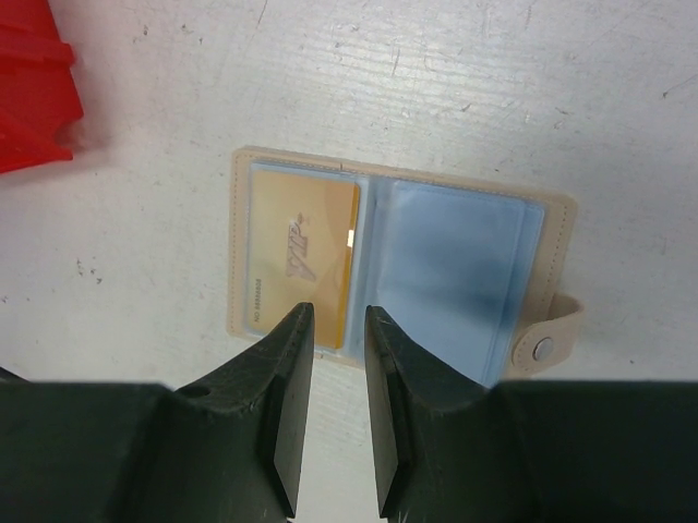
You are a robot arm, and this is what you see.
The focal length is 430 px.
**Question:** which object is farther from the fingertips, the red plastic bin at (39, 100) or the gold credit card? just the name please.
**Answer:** the red plastic bin

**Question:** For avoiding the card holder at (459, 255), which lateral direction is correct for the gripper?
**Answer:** left

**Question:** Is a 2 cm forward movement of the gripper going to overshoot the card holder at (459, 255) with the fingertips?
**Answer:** no

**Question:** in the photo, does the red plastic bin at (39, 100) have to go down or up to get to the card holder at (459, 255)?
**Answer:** down

